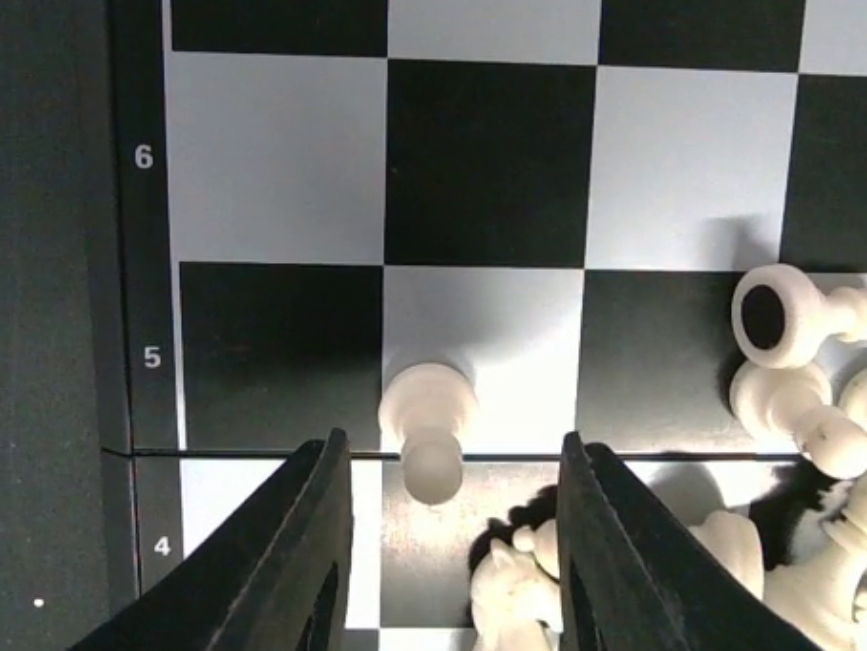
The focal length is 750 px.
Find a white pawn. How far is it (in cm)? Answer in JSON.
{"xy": [783, 407], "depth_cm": 11.4}
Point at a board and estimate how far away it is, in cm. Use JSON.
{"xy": [508, 54], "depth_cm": 11.2}
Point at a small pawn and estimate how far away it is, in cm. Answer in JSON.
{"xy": [426, 409], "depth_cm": 11.5}
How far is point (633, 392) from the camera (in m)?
0.123
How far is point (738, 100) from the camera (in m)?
0.115
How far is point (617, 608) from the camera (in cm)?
6.5
